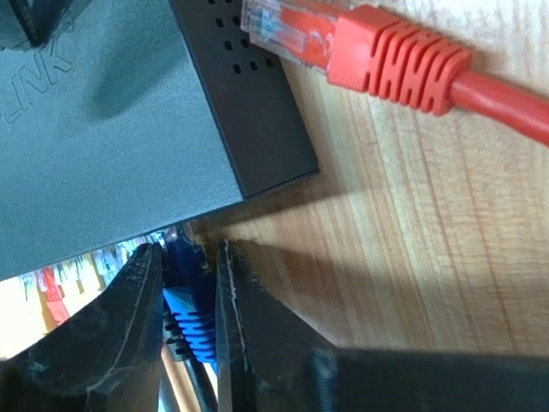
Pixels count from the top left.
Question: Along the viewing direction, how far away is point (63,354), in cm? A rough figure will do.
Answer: 8

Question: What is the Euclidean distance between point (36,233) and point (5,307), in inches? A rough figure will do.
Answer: 5

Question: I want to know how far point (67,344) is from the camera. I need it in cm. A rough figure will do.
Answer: 8

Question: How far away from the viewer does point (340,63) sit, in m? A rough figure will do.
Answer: 0.10

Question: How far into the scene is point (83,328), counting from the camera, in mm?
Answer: 87

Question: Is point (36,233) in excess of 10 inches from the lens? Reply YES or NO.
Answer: NO

